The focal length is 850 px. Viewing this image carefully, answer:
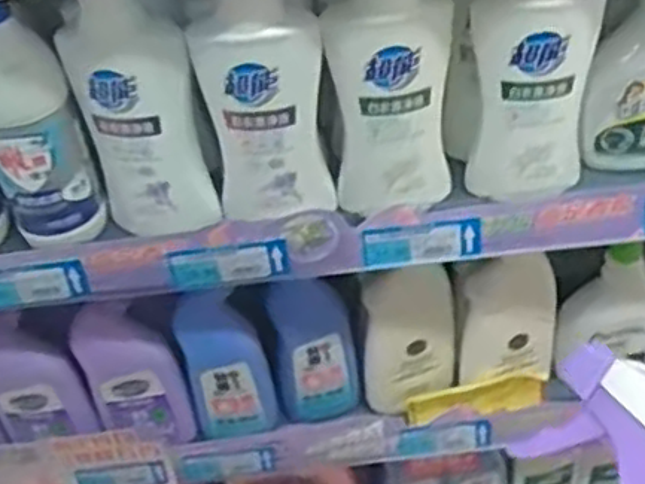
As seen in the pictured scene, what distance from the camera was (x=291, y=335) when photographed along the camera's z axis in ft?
2.862

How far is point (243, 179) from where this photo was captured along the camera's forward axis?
0.677 meters

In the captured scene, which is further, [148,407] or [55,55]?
[148,407]

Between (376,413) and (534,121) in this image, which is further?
(376,413)

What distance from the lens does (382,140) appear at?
0.658 m

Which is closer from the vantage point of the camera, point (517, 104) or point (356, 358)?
point (517, 104)

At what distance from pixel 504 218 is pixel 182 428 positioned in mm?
439

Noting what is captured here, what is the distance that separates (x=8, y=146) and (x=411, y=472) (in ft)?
2.183

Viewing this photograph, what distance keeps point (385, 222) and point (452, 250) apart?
0.216 feet

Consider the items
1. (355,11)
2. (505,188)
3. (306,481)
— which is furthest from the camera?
(306,481)

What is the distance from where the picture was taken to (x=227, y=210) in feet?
2.317

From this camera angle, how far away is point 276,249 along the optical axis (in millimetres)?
727

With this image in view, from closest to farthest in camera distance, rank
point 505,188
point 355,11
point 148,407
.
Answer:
point 355,11 → point 505,188 → point 148,407

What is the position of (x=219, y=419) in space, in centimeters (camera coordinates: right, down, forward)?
(-11.0, 18.8, 93.1)

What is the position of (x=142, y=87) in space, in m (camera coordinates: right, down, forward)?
(-0.133, -0.114, 0.622)

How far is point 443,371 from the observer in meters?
0.917

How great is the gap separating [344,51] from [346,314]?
333 millimetres

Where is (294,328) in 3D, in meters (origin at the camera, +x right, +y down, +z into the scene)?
(-0.028, 0.086, 0.868)

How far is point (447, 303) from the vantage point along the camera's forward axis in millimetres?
872

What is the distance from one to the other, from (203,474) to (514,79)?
0.591 m

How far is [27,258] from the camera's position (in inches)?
28.68

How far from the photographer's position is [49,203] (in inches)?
27.24

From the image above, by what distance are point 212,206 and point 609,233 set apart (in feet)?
1.109
